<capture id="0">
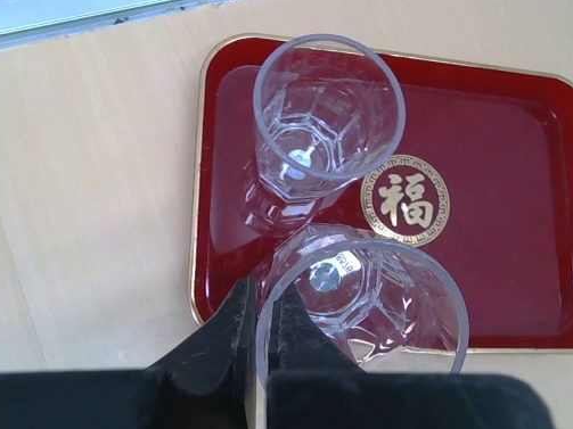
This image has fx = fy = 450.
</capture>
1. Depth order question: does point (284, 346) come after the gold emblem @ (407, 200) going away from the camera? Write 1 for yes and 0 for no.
0
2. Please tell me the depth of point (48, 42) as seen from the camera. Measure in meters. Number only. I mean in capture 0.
0.242
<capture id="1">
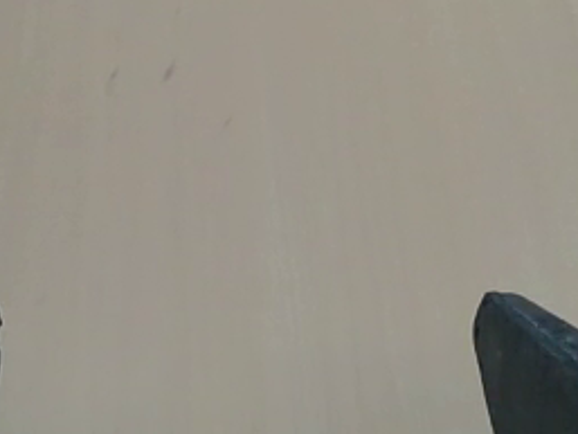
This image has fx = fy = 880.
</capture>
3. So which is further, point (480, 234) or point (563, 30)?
point (563, 30)
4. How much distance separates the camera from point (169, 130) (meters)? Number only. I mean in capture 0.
0.243
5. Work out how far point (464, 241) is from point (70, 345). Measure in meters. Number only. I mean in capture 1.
0.210
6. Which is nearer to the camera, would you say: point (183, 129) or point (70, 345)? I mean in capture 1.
point (70, 345)
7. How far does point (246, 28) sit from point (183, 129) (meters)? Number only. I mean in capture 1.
0.088
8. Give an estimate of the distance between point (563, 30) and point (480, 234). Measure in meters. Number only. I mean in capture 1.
0.163
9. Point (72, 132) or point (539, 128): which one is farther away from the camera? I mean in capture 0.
point (539, 128)
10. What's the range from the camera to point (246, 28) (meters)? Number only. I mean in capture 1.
0.552
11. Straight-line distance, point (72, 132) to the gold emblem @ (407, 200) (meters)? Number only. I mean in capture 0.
0.186
